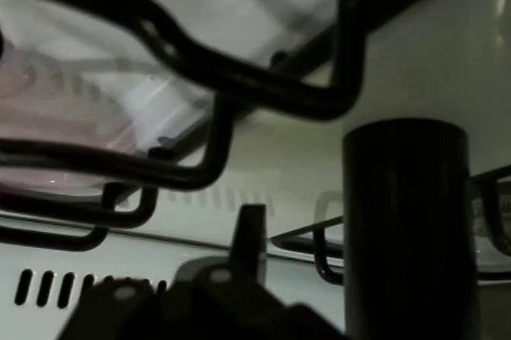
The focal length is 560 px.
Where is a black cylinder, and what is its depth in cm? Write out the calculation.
Pixel: (409, 248)
Opposite edges: (345, 238), (472, 234)
Size in pixels = sqrt((472 - 345)^2 + (238 - 234)^2) = 127 px
Physical size ≈ 3.7 cm
Depth = focal length * physical size / size in pixels = 560 * 3.7 / 127 = 16.3 cm
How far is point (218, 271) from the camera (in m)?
0.119
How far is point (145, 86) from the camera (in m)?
0.199
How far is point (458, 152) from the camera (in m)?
0.170
